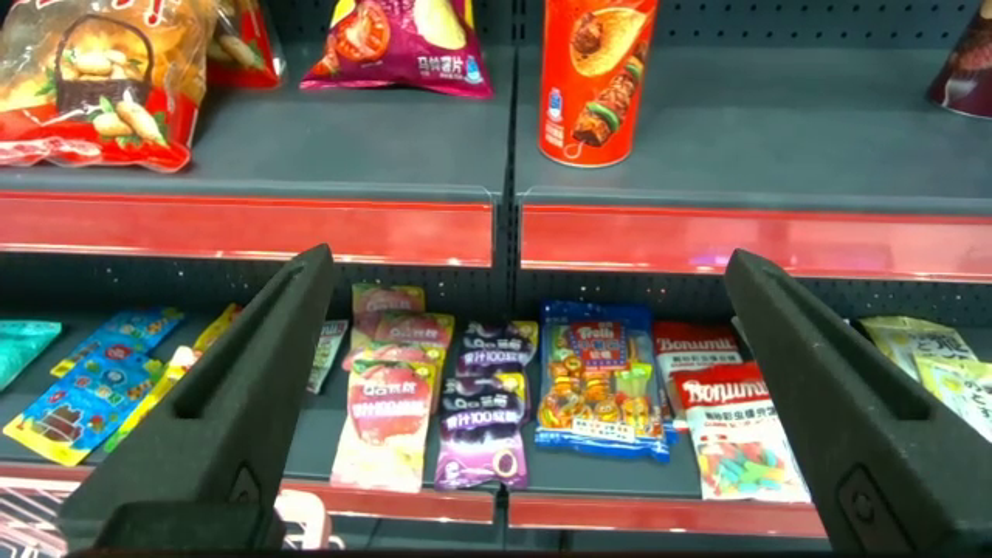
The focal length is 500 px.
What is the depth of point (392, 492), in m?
0.59
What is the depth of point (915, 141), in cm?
36.1
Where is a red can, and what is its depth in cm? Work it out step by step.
Pixel: (597, 78)
Opposite edges: (541, 79), (641, 85)
Span in pixels = sqrt((641 - 541)**2 + (85 - 79)**2) = 100 px
Actual span ~ 6.3 cm
Distance = focal length * actual span / span in pixels = 500 * 6.3 / 100 = 31.5 cm
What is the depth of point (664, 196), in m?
0.30
